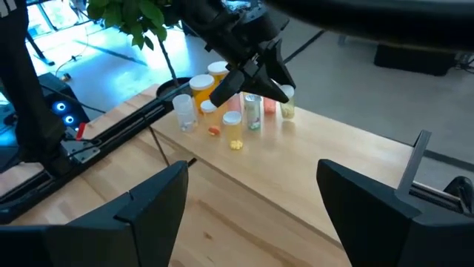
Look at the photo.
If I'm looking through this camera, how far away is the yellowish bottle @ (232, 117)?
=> roughly 35 cm
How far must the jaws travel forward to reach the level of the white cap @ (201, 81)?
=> roughly 34 cm
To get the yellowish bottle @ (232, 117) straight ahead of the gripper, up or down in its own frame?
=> down
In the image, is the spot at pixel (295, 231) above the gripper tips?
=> no
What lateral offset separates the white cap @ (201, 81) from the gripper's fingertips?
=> left 7 cm
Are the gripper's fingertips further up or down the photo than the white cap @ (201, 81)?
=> down
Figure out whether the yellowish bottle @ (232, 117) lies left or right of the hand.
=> left
